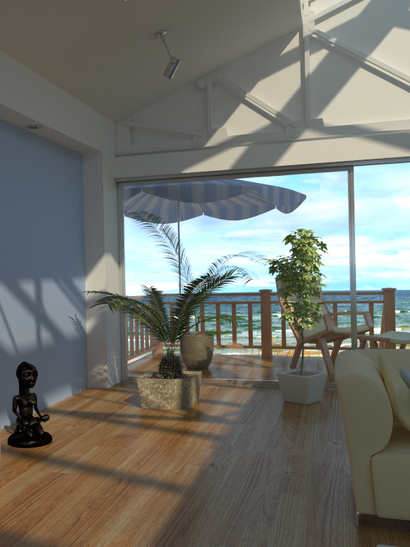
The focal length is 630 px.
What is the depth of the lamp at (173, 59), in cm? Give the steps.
Edges: (163, 30), (172, 78)
Real span ≈ 37.4 cm
Span in the image = √((172 − 163)² + (78 − 30)²) = 49 px
Distance = focal length × real span / span in the image = 630 × 37.4 / 49 = 480.9 cm
